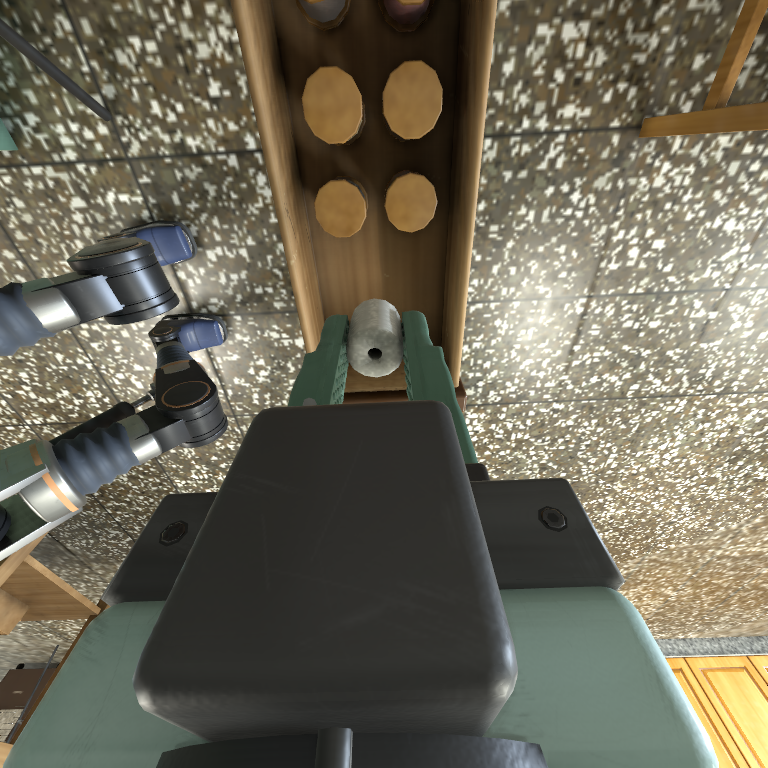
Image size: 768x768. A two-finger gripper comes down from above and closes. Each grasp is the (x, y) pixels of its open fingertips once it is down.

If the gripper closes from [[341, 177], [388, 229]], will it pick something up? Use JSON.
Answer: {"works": false, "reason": "finger_hits_object"}

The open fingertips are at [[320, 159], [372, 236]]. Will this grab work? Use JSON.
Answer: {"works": true}

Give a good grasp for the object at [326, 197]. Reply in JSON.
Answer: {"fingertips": [[336, 165], [349, 239]]}

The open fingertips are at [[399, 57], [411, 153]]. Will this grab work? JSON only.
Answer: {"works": true}

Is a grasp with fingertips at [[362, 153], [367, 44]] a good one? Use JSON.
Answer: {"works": false, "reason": "slips"}

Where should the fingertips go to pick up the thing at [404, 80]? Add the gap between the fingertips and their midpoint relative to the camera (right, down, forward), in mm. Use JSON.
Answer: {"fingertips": [[403, 52], [414, 155]], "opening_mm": 47, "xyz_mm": [15, -164, 194]}

